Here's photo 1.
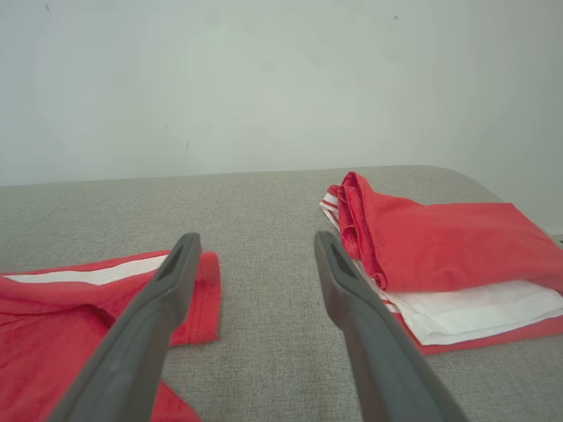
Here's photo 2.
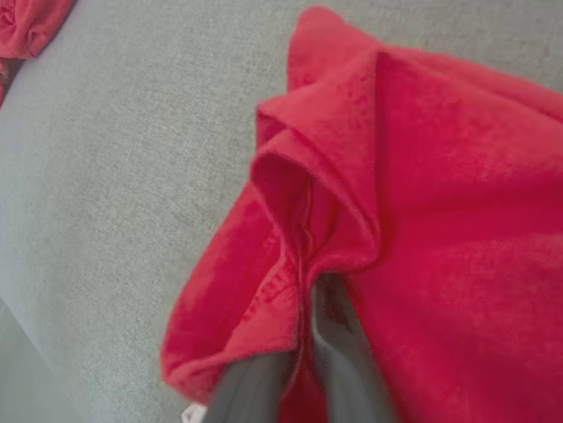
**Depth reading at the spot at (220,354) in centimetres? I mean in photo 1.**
18.9

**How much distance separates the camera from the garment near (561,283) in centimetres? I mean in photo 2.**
8.4

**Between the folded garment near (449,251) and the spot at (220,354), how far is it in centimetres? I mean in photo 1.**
19.5

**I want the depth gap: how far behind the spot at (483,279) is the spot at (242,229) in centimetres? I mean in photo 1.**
8.7

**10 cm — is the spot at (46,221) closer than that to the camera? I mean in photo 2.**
No

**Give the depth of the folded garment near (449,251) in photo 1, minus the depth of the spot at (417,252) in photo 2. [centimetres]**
13.3

